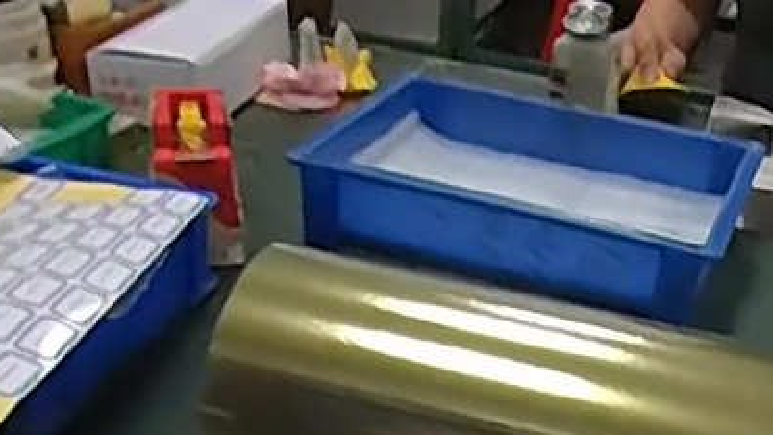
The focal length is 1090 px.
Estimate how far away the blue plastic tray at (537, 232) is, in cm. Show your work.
Edges: (293, 149), (731, 241)
Actual size ≈ 33.5 cm
Size in pixels = √((731 - 293)² + (241 - 149)²) = 448 px
Distance from the camera = focal length × actual size / size in pixels = 1090 × 33.5 / 448 = 81.5 cm
